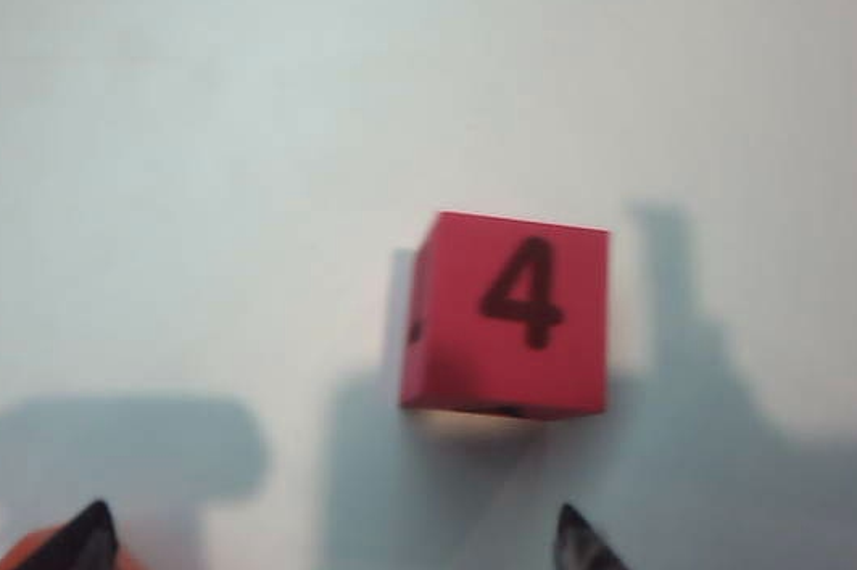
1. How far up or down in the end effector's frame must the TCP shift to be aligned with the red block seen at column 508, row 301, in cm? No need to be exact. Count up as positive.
-3
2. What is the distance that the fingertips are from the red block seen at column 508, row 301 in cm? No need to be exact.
11
